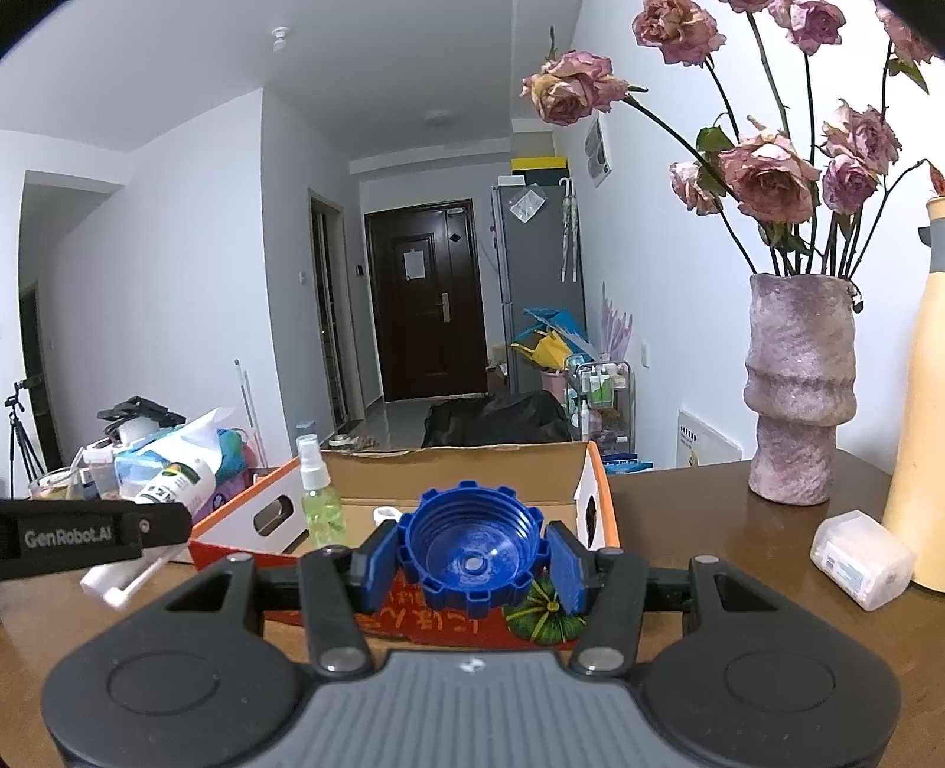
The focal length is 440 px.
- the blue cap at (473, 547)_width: 4.6 cm
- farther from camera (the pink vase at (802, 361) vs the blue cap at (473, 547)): the pink vase
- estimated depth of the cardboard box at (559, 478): 45.8 cm
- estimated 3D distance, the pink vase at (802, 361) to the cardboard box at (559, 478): 28.3 cm
